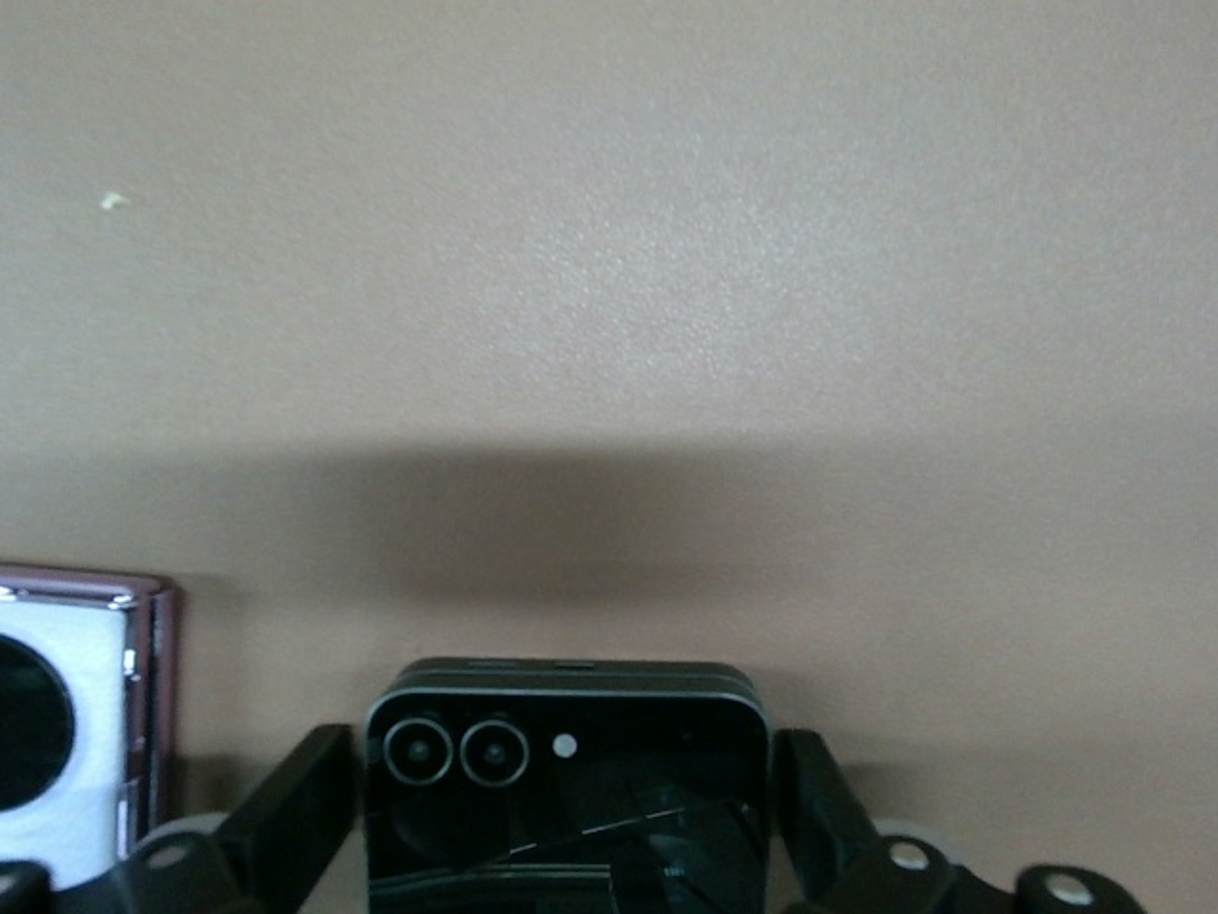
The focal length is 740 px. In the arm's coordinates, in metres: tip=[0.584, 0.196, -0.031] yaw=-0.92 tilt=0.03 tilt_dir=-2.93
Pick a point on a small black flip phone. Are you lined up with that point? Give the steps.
Small black flip phone: at (571, 798)
Spot straight below the gripper: (568, 744)
Gap right in the picture: about 0.003 m
Gap up in the picture: about 0.008 m, after correcting for the viewing angle (in raw pixels, the point is below the landing spot)
Picture right, in the arm's axes = (cos(yaw), sin(yaw)) = (cos(-0.92), sin(-0.92)) = (0.606, -0.796)
Picture up, in the arm's axes = (-sin(yaw), cos(yaw)) = (0.796, 0.606)
Move = gap right * picture right + gap up * picture up = 0.003 * (0.606, -0.796) + 0.008 * (0.796, 0.606) = (0.008, 0.002) m
Goal = tip + move = (0.584, 0.196) + (0.008, 0.002) = (0.592, 0.198) m
Length of the move = sqrt(0.008^2 + 0.002^2) = 0.008 m
Lined up (within 0.02 m)? 0.008 < 0.02, so yes
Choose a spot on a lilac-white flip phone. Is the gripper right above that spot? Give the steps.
Lilac-white flip phone: at (67, 705)
Spot straight below the gripper: (568, 744)
Gap right in the picture: about -0.082 m
Gap up in the picture: about 0.027 m
Picture right, in the arm's axes = (cos(yaw), sin(yaw)) = (cos(-0.92), sin(-0.92)) = (0.606, -0.796)
Picture up, in the arm's axes = (-sin(yaw), cos(yaw)) = (0.796, 0.606)
Move = gap right * picture right + gap up * picture up = -0.082 * (0.606, -0.796) + 0.027 * (0.796, 0.606) = (-0.028, 0.082) m
Goal = tip + move = (0.584, 0.196) + (-0.028, 0.082) = (0.556, 0.278) m
Length of the move = sqrt((-0.028)^2 + 0.082^2) = 0.087 m
Lined up (within 0.02 m)? 0.087 >= 0.02, so no
